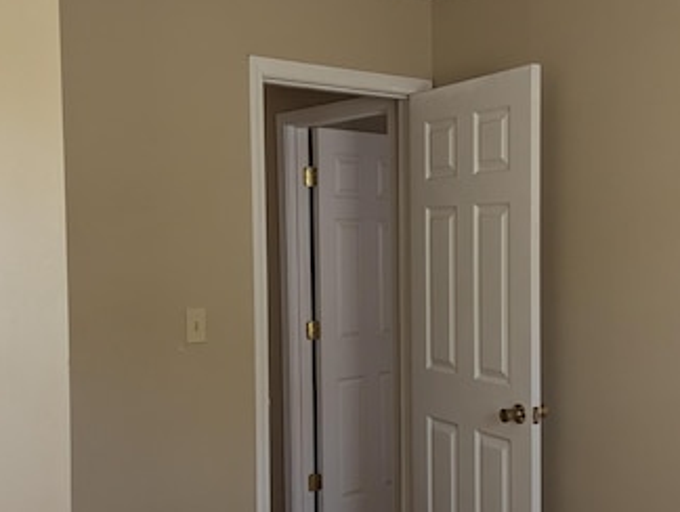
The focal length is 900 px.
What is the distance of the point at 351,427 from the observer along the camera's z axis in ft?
14.7

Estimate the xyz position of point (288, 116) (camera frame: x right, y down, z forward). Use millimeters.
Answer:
(-241, -656, 4266)

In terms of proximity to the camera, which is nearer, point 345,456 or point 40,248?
point 40,248

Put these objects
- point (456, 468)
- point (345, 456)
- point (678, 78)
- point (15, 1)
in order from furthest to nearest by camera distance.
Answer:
point (345, 456) > point (456, 468) > point (678, 78) > point (15, 1)

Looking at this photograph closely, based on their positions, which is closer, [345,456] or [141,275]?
[141,275]

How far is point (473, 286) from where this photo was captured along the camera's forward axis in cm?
317

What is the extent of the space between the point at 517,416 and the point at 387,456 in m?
1.83

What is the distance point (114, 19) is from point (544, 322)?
5.76 feet

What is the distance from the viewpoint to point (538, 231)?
2.92 m

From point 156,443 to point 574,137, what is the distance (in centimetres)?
173

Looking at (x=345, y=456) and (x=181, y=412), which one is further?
(x=345, y=456)

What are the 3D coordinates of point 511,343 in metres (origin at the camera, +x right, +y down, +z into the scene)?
(0.58, 0.29, 3.00)

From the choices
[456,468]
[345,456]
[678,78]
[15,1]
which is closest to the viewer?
[15,1]

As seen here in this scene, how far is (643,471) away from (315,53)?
1826 millimetres

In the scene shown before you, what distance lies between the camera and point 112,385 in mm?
2775

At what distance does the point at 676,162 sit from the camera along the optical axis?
2.76 metres

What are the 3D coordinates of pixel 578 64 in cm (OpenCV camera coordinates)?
(81, -65, 305)

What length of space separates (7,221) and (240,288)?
1.26m

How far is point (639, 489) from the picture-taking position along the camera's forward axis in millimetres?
2856

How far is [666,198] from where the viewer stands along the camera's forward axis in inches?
110

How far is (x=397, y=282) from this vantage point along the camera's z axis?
3.67 meters

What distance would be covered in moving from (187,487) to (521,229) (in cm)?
139

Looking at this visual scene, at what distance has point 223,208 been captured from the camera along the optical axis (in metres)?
3.02
